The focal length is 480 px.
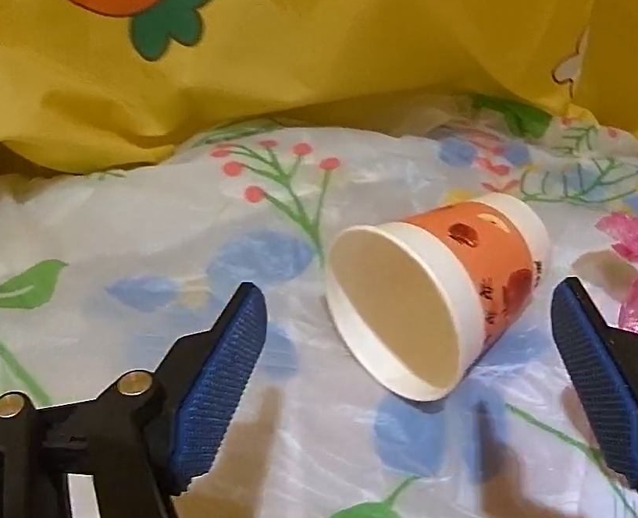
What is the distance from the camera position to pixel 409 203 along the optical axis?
0.25 meters

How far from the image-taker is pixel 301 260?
224mm

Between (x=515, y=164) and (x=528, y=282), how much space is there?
0.465 ft

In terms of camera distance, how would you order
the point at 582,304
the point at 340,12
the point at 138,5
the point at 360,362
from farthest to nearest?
the point at 138,5, the point at 340,12, the point at 360,362, the point at 582,304

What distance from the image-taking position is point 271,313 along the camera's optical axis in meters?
0.21

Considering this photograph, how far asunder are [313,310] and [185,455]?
138 millimetres

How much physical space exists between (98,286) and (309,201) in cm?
11.3

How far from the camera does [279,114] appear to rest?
0.29m

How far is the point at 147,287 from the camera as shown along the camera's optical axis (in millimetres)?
207

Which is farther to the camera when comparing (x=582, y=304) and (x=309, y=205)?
(x=309, y=205)

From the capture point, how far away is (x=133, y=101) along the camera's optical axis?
0.28m

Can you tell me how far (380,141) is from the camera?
273mm

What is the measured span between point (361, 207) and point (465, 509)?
154 mm

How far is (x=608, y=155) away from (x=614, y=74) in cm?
6.7

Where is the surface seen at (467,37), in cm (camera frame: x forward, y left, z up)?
(24.0, -8.2, 12.5)

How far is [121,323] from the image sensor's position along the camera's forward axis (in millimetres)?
193

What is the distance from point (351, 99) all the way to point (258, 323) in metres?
0.21

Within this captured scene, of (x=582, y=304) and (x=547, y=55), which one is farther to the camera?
(x=547, y=55)

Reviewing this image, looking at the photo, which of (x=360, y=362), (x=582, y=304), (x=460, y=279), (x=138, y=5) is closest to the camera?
(x=582, y=304)

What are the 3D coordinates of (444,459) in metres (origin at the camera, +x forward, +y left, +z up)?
(0.161, -0.042, -0.076)

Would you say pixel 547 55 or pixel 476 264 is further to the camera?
pixel 547 55

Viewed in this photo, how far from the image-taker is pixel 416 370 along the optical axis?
0.18 metres

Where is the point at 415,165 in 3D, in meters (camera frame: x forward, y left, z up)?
(0.265, -0.055, 0.053)
